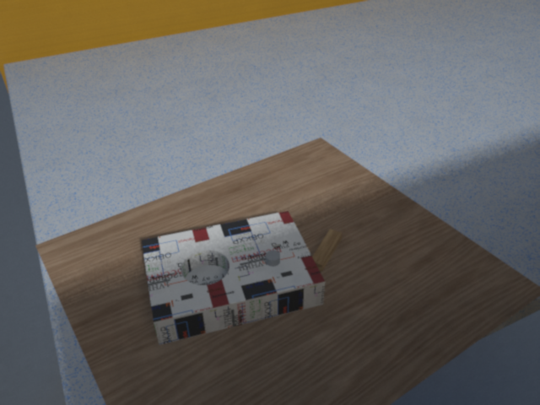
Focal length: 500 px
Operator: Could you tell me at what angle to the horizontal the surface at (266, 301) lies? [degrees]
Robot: About 90 deg.
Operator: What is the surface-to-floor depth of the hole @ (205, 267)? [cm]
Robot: About 2.4 centimetres.
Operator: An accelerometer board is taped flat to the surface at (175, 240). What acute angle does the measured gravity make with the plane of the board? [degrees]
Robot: About 90 deg.
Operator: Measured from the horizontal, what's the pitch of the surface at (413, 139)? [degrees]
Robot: About 0 deg.
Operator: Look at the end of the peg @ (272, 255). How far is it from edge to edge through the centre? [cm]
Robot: About 1.6 centimetres.
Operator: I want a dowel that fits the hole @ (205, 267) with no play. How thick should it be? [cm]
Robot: About 5.2 centimetres.
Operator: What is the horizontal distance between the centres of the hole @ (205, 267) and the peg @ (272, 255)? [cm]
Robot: About 7.4 centimetres.
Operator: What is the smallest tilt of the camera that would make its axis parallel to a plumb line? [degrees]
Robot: About 52 deg.
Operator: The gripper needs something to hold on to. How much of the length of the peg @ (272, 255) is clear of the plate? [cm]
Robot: About 0.9 centimetres.
